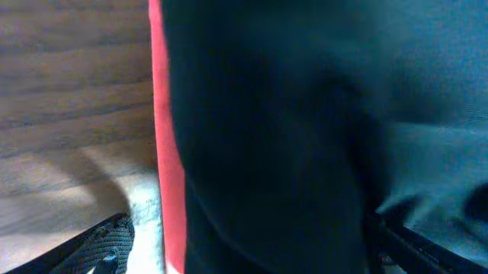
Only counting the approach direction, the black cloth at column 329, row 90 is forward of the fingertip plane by 25 mm.
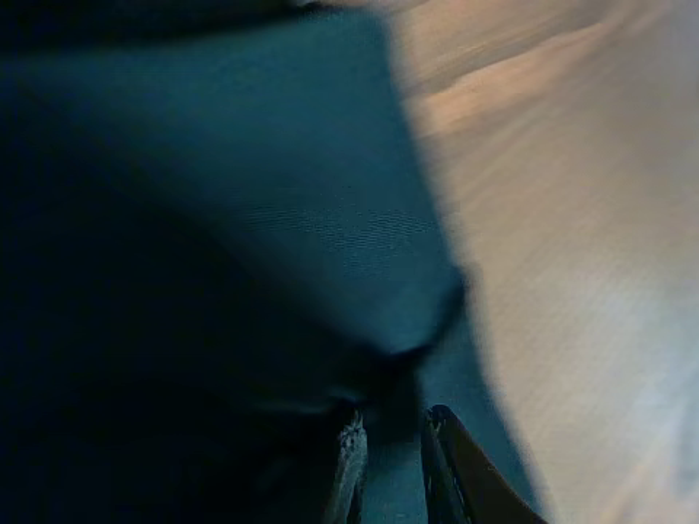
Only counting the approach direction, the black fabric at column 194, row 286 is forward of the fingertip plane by 21 mm.
